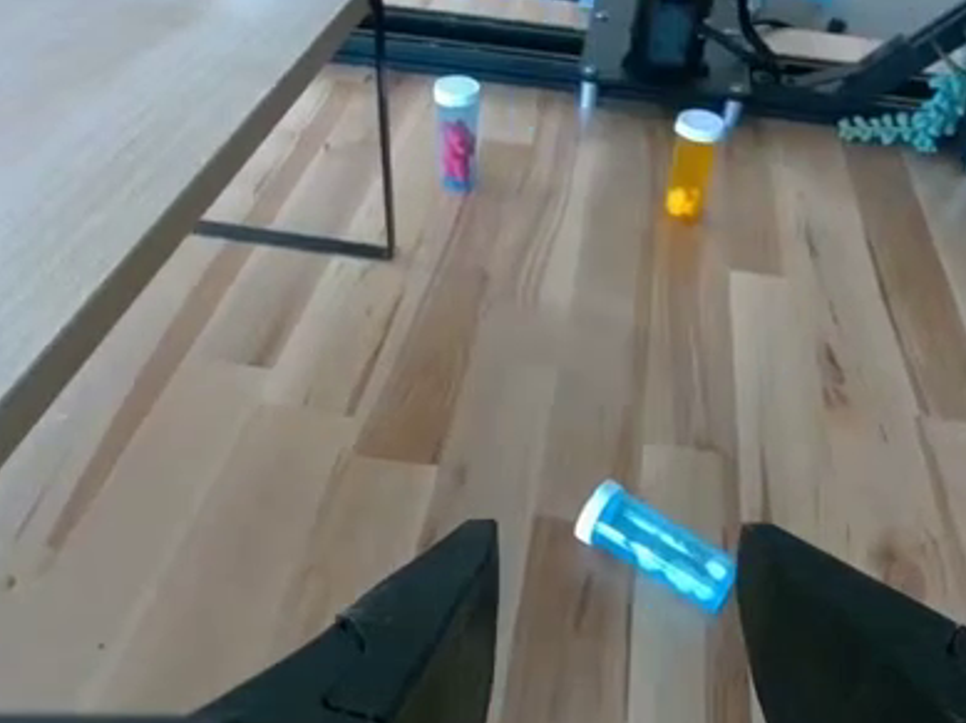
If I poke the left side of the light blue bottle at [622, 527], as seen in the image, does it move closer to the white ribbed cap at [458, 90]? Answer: no
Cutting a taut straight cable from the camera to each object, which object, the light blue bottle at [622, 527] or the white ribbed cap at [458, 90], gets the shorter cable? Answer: the light blue bottle
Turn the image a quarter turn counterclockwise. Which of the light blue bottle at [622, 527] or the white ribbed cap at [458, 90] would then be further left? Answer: the white ribbed cap
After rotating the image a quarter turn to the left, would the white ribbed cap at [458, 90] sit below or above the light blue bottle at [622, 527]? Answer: below
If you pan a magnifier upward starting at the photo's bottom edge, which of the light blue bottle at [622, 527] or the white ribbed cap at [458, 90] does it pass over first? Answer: the light blue bottle
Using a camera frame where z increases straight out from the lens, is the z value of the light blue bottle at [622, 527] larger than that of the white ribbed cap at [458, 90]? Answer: no
